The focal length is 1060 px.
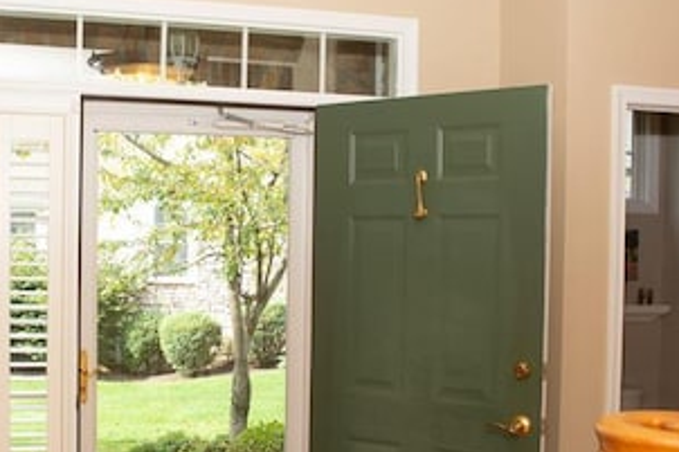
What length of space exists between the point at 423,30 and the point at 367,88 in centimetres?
32

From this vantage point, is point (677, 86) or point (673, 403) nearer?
point (677, 86)

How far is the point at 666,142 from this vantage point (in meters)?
6.22

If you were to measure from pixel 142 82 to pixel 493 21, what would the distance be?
146cm

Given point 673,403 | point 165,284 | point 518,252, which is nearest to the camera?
point 518,252

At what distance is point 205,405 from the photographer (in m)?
5.24

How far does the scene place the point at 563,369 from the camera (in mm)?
4001

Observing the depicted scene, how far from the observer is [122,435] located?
5219 mm

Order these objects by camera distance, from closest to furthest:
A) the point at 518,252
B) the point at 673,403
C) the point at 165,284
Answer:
1. the point at 518,252
2. the point at 165,284
3. the point at 673,403

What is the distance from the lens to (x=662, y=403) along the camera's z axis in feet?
19.8

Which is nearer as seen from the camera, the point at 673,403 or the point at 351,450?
the point at 351,450

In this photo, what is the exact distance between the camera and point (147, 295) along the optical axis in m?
5.05

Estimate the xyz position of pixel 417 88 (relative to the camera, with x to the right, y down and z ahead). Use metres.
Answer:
(0.30, -0.54, 4.32)

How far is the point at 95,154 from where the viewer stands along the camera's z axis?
4.08 m

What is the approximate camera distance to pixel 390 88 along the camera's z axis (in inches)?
172

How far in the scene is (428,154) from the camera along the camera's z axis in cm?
394

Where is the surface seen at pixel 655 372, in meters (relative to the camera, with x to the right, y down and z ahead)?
(1.77, 0.83, 6.11)

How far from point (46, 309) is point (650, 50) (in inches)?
96.6

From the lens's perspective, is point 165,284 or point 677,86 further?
point 165,284

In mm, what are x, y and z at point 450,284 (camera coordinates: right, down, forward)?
(400, 214, 3890)

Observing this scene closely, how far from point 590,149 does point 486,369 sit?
92 cm

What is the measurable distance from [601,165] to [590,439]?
1.02 m

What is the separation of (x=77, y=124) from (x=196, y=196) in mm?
1065
